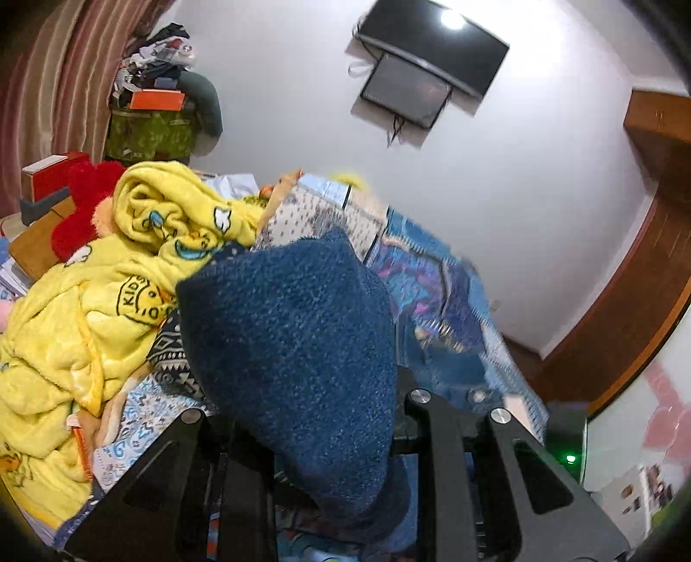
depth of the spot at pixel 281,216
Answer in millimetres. It's 493 mm away.
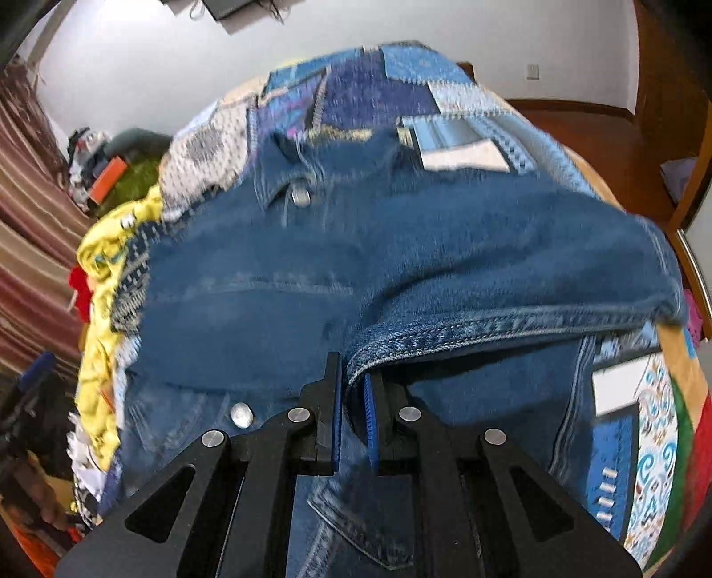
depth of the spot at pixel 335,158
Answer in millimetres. It's 260 mm away.
